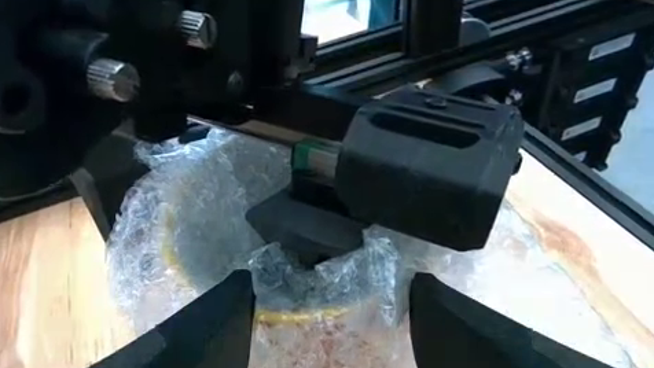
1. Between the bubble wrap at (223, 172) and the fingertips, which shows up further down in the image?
the fingertips
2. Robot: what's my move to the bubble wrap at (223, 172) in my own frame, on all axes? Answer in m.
0.033m left; 0.020m up; 0.044m forward
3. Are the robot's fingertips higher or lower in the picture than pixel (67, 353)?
higher
